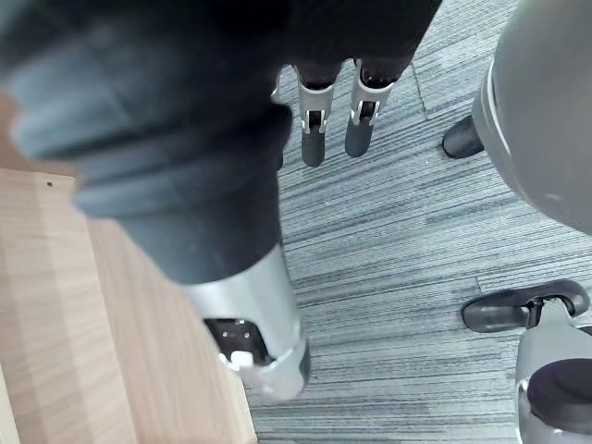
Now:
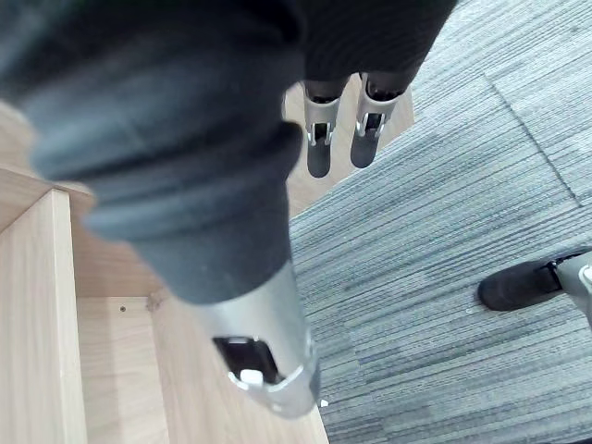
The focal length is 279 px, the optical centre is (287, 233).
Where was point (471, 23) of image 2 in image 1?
out of view
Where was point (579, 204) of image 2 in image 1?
[425, 118]
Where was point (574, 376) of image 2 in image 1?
[385, 255]
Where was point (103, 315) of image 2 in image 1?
[27, 187]
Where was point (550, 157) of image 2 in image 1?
[416, 70]
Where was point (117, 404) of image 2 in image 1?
[49, 257]
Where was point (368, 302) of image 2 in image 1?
hidden
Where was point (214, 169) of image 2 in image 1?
on the gripper
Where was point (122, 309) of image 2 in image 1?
[49, 184]
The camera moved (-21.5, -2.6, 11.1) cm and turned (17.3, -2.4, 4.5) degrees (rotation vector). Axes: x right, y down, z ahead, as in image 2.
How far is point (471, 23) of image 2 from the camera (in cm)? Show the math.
In image 1: out of view, so can't triangulate
Depth by eye ~ 59.5 cm
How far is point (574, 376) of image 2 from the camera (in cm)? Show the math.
In image 1: (385, 255)
Lens distortion: too large to triangulate
Depth by eye ~ 42.6 cm
